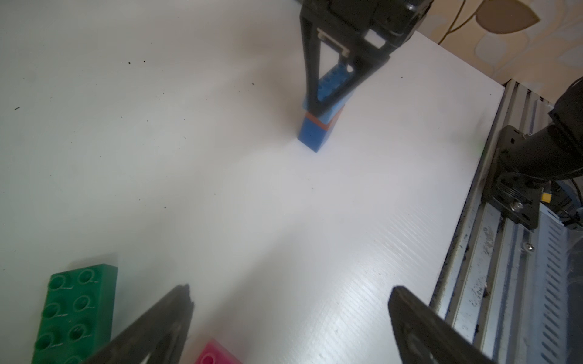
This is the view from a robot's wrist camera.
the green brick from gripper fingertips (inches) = 6.1
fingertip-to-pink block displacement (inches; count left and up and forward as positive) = (2.1, -3.2, 0.7)
